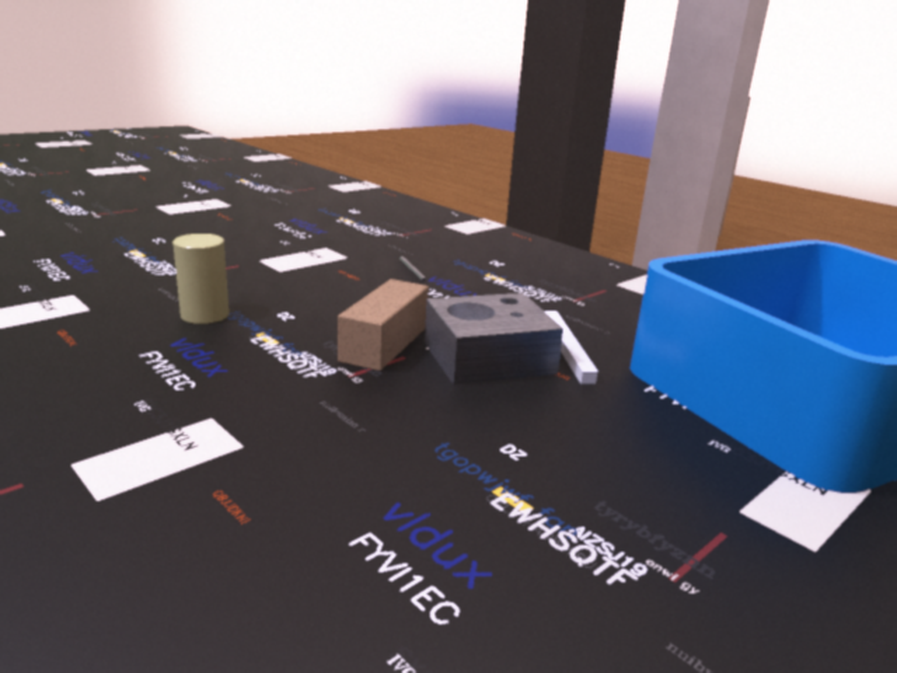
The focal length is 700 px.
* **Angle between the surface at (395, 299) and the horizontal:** 1°
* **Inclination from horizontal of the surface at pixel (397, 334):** 90°
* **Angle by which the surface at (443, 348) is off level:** 90°
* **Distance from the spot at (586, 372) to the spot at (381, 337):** 12 centimeters
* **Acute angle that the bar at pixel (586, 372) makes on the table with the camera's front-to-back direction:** 8°
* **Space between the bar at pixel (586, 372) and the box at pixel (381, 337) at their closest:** 8 centimeters
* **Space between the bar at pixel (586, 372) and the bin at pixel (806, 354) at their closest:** 3 centimeters
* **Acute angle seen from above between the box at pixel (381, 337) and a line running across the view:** 70°
